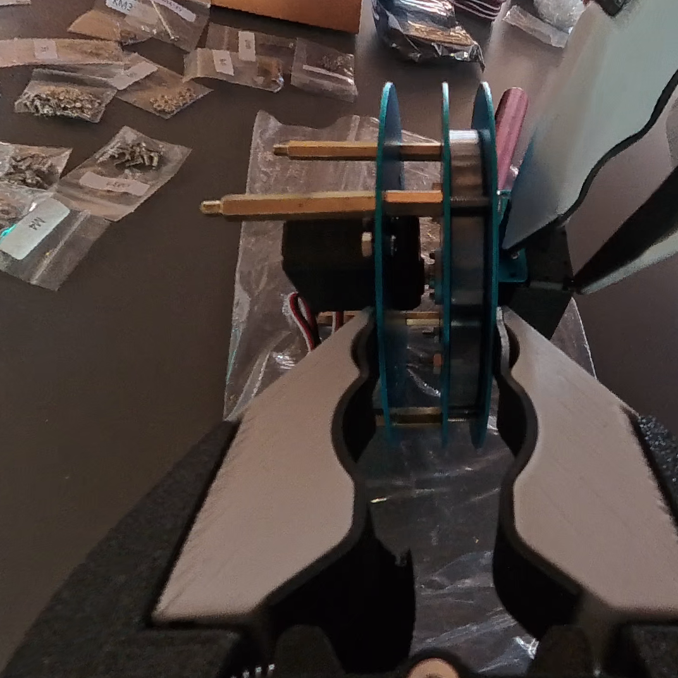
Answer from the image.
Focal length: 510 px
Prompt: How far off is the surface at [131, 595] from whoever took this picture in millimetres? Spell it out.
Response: sixty-nine millimetres

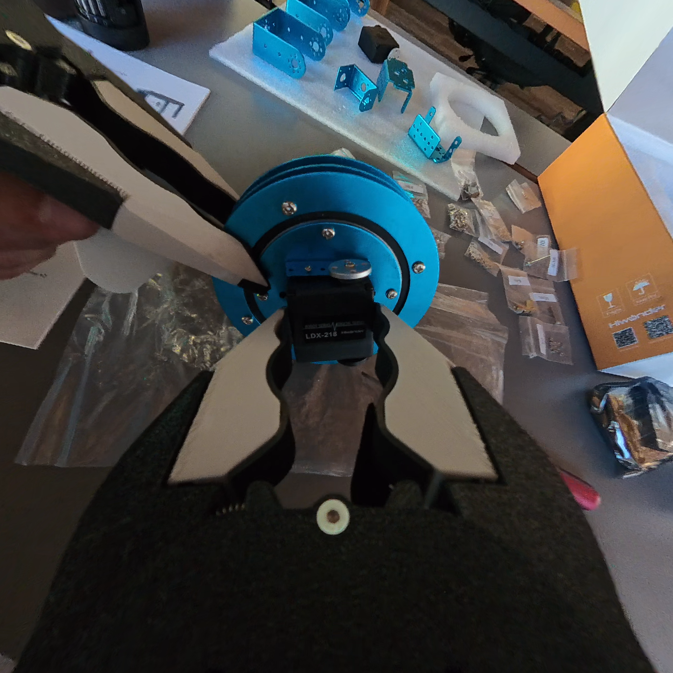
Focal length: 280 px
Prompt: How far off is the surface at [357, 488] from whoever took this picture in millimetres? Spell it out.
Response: one hundred eighty-five millimetres

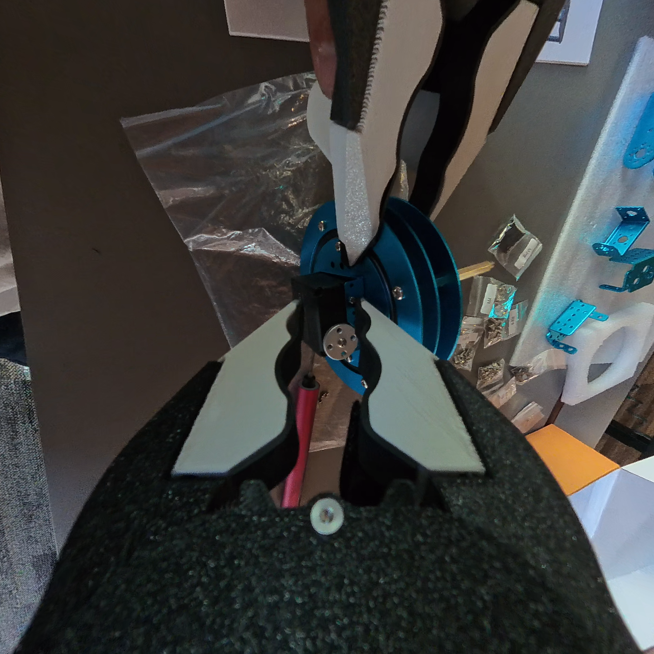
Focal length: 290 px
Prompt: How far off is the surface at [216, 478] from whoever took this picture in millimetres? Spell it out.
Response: sixty-two millimetres

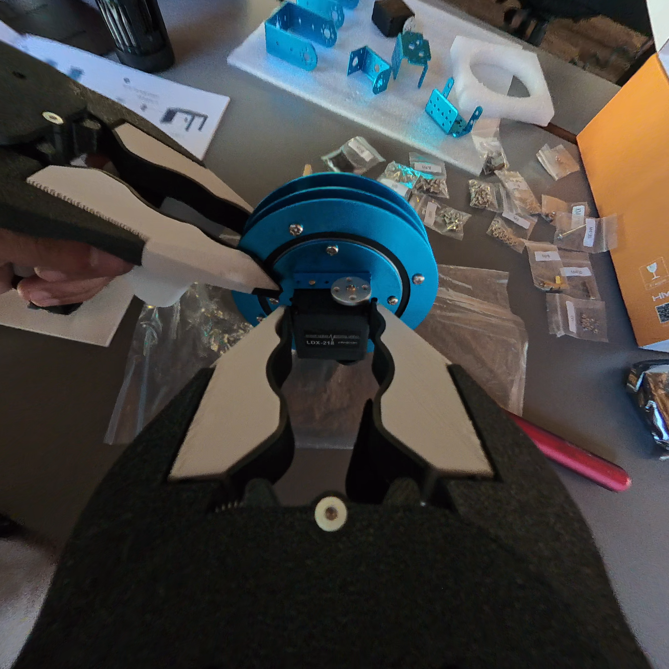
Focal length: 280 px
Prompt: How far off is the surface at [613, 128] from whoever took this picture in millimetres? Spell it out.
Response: three hundred twelve millimetres

